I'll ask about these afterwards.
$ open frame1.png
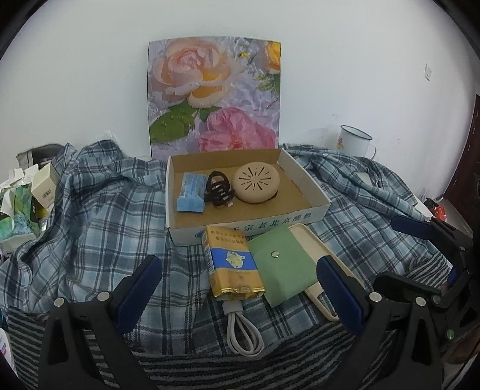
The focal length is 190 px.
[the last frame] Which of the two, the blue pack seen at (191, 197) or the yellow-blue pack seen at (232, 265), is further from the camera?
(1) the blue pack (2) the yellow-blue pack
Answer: (1)
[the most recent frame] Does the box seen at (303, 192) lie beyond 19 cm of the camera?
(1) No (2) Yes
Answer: (2)
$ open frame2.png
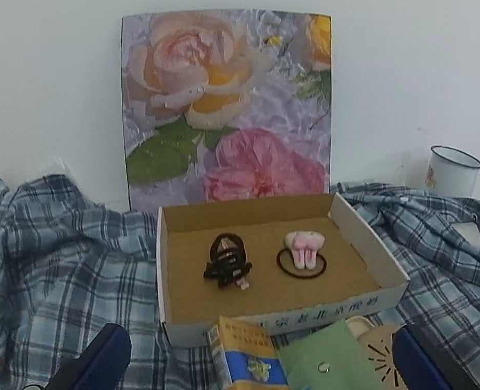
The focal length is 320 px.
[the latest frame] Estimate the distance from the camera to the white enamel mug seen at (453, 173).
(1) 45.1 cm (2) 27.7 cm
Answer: (1)
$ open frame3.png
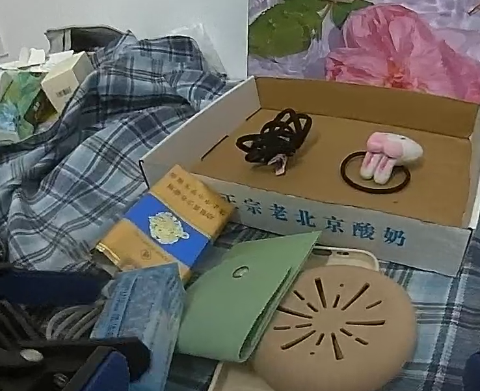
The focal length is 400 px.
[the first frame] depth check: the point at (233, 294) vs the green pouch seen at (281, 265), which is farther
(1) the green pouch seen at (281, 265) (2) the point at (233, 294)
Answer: (1)
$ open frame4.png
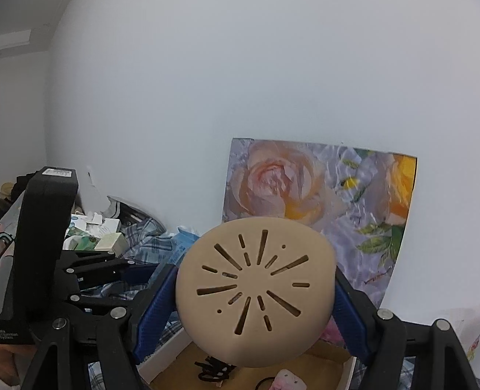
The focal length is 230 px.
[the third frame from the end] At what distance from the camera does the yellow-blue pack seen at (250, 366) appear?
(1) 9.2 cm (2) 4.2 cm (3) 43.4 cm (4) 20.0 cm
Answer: (4)
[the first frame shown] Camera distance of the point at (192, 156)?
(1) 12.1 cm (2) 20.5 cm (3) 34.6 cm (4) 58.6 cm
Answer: (3)
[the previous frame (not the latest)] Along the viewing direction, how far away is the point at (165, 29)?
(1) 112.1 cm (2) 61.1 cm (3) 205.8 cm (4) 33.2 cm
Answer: (2)
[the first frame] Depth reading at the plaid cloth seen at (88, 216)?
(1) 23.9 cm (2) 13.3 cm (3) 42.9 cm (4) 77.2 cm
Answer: (1)
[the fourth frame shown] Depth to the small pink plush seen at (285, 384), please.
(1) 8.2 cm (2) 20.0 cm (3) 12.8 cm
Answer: (2)
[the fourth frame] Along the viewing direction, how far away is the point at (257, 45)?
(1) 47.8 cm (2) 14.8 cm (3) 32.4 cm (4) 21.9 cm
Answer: (3)
